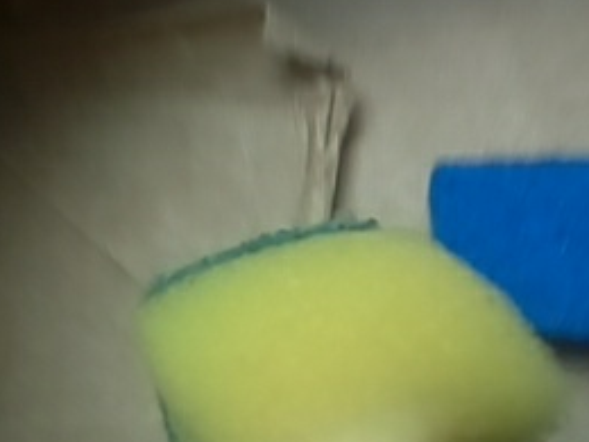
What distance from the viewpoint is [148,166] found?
145 millimetres

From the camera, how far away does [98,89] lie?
150 mm

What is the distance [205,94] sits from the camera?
144 mm

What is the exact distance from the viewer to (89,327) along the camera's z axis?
14.2 centimetres

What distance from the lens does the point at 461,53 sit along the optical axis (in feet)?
0.455

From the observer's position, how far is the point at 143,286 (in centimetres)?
14.1

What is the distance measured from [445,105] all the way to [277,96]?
3.1 centimetres

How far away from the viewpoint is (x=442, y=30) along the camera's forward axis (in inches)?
5.51

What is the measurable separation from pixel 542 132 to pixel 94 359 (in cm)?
9.2

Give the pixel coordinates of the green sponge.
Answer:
[350, 352]

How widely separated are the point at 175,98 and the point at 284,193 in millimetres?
29

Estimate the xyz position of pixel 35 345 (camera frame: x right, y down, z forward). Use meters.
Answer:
(-0.050, 0.024, 0.143)

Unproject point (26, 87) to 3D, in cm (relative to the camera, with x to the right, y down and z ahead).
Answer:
(-5.5, -2.7, 15.4)

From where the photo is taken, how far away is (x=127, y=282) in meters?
0.142
